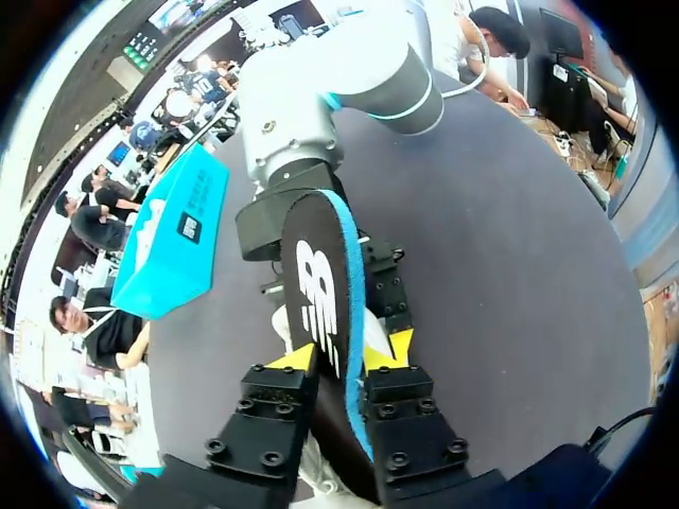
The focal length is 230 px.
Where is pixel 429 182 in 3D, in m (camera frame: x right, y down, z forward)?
(0.121, -0.102, 0.270)

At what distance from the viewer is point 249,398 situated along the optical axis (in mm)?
69

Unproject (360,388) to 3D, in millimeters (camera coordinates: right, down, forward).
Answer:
(9, 51, 79)

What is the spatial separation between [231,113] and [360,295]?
2223 mm

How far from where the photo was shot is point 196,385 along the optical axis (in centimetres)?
29.0

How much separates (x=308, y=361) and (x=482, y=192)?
0.892 feet

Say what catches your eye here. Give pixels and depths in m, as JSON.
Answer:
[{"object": "insole", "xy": [319, 280], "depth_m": 0.094}]

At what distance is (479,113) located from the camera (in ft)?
0.93

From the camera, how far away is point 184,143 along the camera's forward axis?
1425 millimetres

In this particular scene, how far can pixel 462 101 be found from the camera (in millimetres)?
311

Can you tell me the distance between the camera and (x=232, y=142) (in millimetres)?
669

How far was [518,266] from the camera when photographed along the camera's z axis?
7.16 inches

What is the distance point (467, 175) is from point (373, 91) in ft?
0.55

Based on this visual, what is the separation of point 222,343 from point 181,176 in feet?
1.13

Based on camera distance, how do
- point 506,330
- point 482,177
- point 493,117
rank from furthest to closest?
1. point 493,117
2. point 482,177
3. point 506,330

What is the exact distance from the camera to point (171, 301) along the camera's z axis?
0.37m

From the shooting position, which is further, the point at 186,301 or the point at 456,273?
the point at 186,301

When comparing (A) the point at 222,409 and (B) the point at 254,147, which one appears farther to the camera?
(A) the point at 222,409
